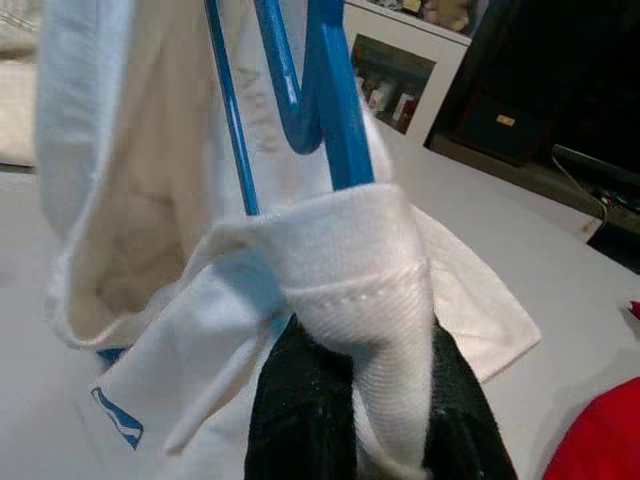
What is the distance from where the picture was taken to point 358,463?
0.060 meters

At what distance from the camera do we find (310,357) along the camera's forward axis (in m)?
0.064

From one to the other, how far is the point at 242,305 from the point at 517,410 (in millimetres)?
310

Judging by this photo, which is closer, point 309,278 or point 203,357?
point 309,278

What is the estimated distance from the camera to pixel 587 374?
0.389m

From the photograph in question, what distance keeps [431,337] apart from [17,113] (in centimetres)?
44.6

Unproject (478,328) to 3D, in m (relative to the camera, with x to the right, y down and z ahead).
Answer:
(0.154, 0.090, 0.389)

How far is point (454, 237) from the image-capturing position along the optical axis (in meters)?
0.522

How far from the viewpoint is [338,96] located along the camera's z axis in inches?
2.45

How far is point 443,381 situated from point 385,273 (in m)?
0.021

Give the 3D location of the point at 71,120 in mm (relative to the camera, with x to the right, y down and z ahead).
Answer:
(-94, -44, 153)

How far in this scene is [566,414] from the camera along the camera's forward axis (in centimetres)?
33.6

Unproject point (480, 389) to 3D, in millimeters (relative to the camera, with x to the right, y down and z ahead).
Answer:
(25, 24, 63)

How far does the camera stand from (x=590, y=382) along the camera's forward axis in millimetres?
381

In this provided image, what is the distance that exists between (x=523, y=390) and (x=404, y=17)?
1.131 meters

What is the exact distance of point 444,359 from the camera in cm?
6.5

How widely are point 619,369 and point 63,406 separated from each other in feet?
1.592

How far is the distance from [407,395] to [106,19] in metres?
0.155

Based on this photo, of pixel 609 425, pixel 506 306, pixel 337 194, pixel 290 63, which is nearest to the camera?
pixel 337 194

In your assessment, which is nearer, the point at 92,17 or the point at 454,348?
the point at 454,348

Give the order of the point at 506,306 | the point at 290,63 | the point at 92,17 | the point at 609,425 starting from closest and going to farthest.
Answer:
the point at 290,63 → the point at 92,17 → the point at 609,425 → the point at 506,306

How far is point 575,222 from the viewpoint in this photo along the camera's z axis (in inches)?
47.85

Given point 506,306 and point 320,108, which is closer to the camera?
point 320,108
